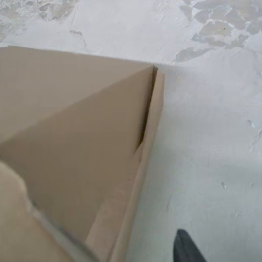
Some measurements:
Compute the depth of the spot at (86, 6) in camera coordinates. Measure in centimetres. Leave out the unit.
31
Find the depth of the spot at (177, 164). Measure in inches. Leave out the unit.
8
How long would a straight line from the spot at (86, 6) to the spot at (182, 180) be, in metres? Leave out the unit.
0.23
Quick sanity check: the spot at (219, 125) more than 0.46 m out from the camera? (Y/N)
N.
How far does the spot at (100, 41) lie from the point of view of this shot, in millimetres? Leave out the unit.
279
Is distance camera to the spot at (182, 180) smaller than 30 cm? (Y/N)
Y.
